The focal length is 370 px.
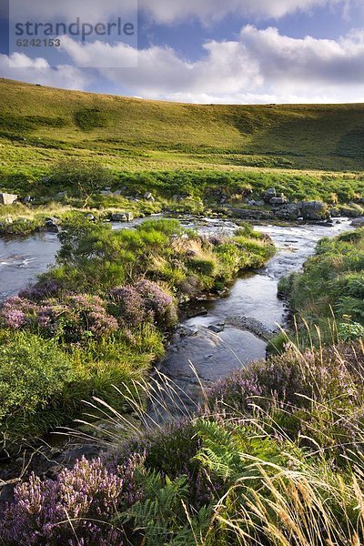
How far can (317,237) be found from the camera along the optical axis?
2300cm

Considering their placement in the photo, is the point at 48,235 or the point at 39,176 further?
the point at 39,176

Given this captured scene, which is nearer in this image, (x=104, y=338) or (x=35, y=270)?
(x=104, y=338)

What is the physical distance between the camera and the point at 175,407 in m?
6.01

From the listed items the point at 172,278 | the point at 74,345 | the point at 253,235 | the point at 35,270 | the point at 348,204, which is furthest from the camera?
the point at 348,204

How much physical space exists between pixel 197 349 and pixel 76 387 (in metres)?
3.23

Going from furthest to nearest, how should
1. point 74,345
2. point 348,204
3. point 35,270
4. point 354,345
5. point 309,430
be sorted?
point 348,204, point 35,270, point 74,345, point 354,345, point 309,430

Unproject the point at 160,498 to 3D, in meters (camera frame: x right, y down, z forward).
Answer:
(-0.15, 1.58, 2.57)

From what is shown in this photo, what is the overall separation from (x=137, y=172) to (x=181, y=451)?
43826 mm

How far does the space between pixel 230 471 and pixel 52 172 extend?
42230mm

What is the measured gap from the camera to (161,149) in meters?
78.6

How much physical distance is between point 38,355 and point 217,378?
3364 mm

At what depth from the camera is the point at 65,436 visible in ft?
18.6

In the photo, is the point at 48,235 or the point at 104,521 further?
the point at 48,235

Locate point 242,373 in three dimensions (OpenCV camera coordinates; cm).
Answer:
(92, 152, 555)

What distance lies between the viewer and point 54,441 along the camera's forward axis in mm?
5492

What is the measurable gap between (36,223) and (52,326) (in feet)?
54.4

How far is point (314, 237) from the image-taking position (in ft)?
75.6

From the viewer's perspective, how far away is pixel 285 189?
37.6 meters

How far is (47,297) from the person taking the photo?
30.7ft

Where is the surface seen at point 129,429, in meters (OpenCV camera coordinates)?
(-0.68, 2.03, 4.75)

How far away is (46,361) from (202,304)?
634cm

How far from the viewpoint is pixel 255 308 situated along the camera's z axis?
445 inches
